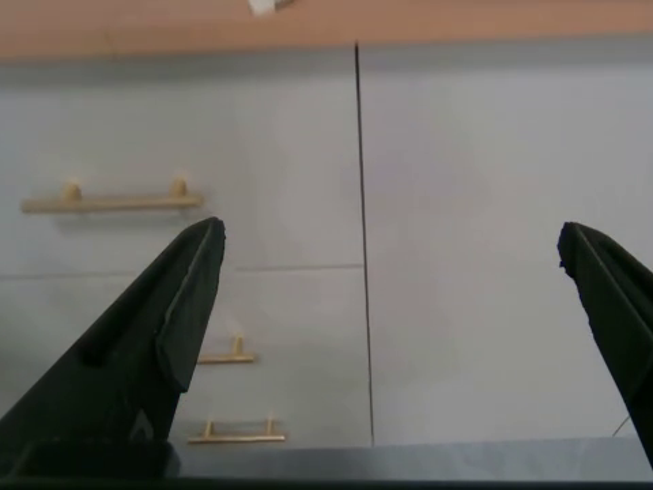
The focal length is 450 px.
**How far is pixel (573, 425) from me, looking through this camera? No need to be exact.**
about 0.79m

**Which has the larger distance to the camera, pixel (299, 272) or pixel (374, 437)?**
pixel (374, 437)

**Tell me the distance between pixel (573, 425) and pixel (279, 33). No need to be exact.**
about 0.84m

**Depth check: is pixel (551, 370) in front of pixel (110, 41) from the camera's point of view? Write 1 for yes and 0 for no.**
0

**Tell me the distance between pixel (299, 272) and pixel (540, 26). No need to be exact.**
about 0.31m

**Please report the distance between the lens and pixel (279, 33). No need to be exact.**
about 0.29m

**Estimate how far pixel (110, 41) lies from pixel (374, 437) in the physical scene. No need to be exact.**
about 0.76m

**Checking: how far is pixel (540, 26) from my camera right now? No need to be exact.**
about 0.28m

